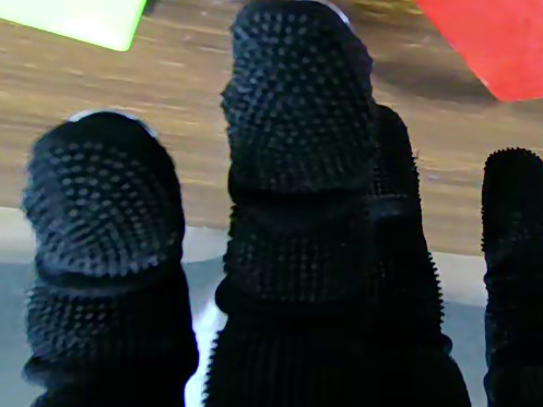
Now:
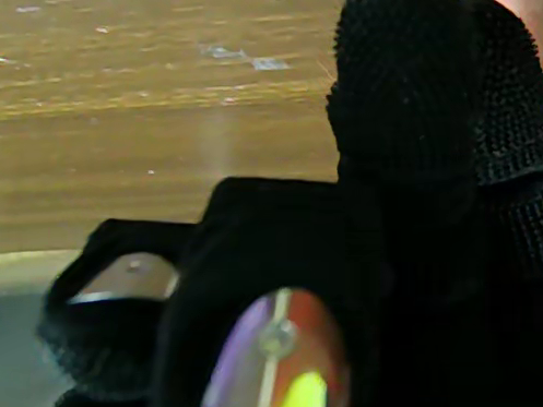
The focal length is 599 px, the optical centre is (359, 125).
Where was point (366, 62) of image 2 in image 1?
moved
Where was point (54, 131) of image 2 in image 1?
hidden
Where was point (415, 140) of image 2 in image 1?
moved
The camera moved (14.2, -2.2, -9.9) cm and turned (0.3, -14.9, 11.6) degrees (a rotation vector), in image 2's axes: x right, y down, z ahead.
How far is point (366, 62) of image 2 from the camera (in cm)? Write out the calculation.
Same point in image 1: it moved, so can't triangulate
Depth by eye ~ 7.6 cm
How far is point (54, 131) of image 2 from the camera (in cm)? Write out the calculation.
Same point in image 1: hidden, so can't triangulate
Depth by eye ~ 22.8 cm
